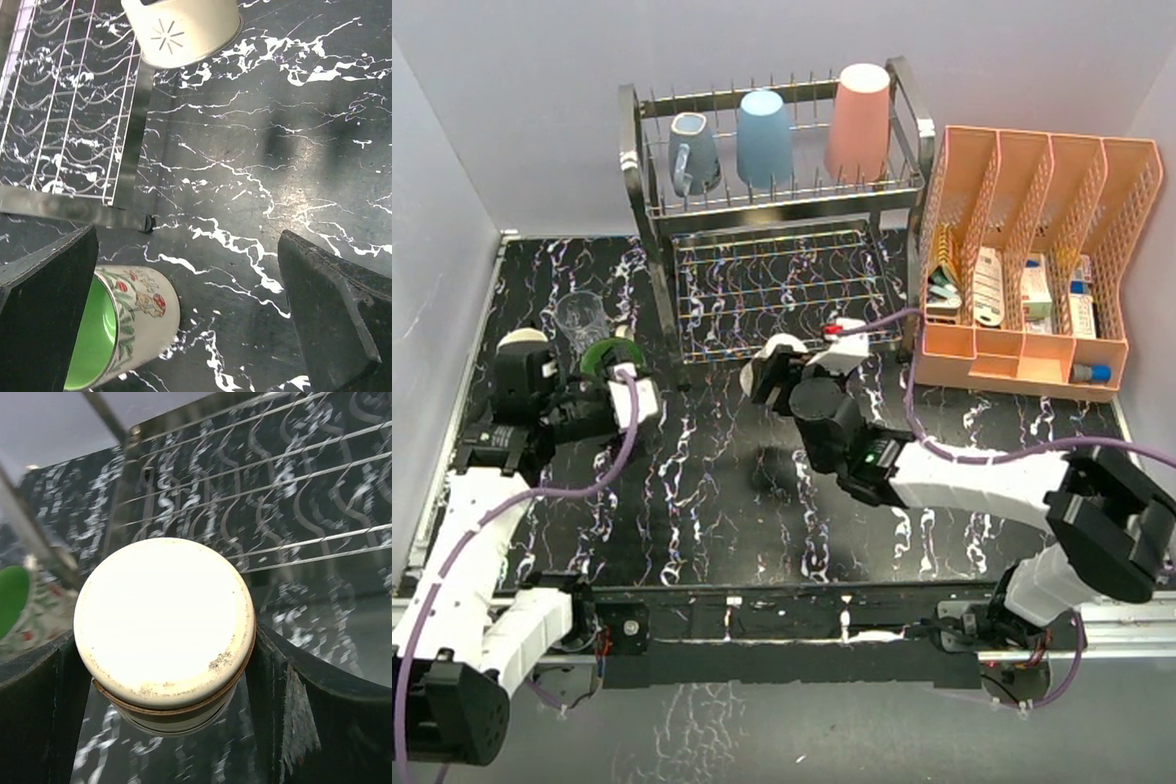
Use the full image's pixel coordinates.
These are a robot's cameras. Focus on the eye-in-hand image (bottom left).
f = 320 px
Prompt: What's the camera depth reading for the cream cup at (165,613)?
A. 92.6 cm B. 11.3 cm C. 22.8 cm D. 46.0 cm
Response: B

Prompt: Guess how far the spot at pixel (176,478) is from the lens.
A. 11.8 cm B. 5.8 cm C. 48.9 cm D. 24.0 cm
Response: C

Prompt: How far do you reckon the cream cup at (165,613) is from the spot at pixel (208,675) (centimeters)?
Response: 2.6 cm

Prompt: What distance separates the spot at pixel (148,592) from the camera?
A. 6.6 cm B. 11.7 cm
Response: B

Prompt: Depth reading at the spot at pixel (323,761)?
A. 31.0 cm B. 18.7 cm C. 11.3 cm D. 6.8 cm
Response: D

Prompt: Work out how far the spot at pixel (323,761) is from the spot at pixel (337,454).
A. 162.7 cm B. 326.1 cm C. 40.5 cm D. 81.2 cm
Response: C

